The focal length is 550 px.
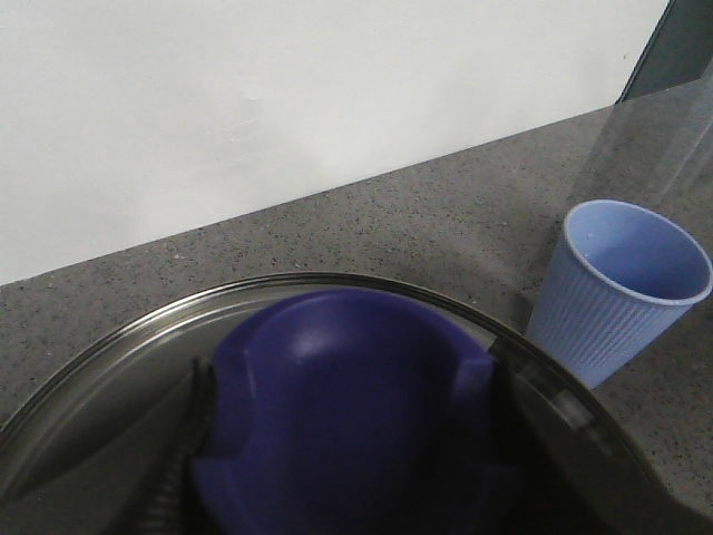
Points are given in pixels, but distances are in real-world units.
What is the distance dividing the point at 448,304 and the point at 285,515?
0.11m

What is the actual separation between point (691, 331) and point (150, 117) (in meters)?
0.41

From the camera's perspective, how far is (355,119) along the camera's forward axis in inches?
17.14

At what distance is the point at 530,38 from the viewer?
0.50 metres

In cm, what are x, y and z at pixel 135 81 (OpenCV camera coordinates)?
(-12.5, -9.2, 31.1)

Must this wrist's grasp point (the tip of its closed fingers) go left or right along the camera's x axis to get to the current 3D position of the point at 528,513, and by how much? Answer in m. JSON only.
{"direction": "right", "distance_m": 0.028}

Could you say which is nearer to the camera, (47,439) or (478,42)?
(47,439)

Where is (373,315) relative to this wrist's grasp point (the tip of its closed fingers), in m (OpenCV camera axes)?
(0.004, -0.017, 0.005)

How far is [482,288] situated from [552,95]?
280 millimetres

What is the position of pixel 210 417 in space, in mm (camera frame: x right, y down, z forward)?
(-26, 30, 98)

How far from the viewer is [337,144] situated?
441mm

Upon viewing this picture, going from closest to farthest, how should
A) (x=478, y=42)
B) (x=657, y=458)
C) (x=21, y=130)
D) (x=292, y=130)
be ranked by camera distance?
(x=21, y=130) → (x=657, y=458) → (x=292, y=130) → (x=478, y=42)

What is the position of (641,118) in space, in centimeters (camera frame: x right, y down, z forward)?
(33.3, -14.8, 65.0)

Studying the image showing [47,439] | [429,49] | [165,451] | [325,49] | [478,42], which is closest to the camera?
[165,451]

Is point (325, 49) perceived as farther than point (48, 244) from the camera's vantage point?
Yes

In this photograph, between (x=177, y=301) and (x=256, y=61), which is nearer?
(x=177, y=301)

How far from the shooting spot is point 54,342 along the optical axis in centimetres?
32.6

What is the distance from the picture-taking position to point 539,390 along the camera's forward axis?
3.93 inches

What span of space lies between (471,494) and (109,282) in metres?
0.32

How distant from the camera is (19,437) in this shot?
0.476 feet

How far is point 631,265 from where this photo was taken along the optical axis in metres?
0.34

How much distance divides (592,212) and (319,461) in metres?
0.28

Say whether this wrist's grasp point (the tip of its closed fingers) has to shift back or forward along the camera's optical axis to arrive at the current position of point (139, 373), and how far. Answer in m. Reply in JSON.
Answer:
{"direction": "forward", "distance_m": 0.049}

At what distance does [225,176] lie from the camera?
1.291 ft

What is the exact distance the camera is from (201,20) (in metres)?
0.31

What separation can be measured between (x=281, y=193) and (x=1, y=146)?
195 millimetres

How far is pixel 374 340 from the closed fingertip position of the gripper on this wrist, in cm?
1.3
